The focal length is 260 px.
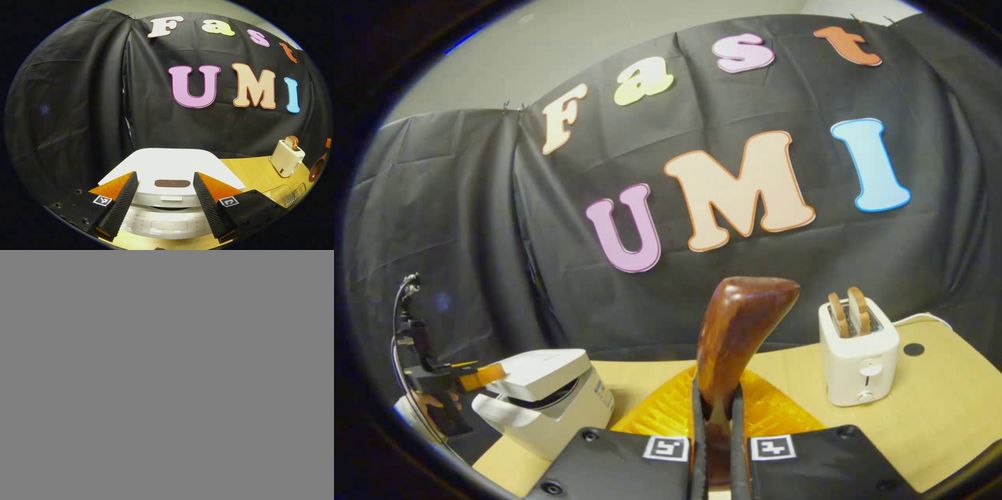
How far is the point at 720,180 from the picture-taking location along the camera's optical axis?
674mm

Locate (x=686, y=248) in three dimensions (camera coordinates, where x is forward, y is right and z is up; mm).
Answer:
(739, 54, 5)

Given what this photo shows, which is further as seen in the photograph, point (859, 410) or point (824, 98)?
point (824, 98)

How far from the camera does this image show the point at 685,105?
676 mm

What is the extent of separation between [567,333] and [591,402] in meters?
0.53

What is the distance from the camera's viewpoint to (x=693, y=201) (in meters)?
0.71

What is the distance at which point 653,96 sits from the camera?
714 millimetres

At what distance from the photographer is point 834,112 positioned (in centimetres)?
51.9

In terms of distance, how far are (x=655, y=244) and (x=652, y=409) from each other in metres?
0.69

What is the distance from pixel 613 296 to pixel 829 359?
2.286 ft

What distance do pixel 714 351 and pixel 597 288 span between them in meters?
0.83

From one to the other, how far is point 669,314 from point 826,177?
67.0 centimetres

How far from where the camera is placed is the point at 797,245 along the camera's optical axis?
0.62m

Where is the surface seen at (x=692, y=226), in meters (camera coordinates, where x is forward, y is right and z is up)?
(0.720, 0.070, 0.077)

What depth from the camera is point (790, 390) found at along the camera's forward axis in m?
0.41

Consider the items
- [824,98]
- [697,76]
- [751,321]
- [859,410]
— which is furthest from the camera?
[697,76]

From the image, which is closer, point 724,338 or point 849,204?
point 724,338

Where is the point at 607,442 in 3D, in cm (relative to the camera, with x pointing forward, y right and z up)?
(5.9, -2.5, -7.2)

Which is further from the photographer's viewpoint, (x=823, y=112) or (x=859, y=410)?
(x=823, y=112)

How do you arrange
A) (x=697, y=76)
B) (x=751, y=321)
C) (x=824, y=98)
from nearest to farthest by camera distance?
(x=751, y=321) → (x=824, y=98) → (x=697, y=76)

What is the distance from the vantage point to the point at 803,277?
2.050ft

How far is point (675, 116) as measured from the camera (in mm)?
693

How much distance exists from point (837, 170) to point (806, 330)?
54.8cm
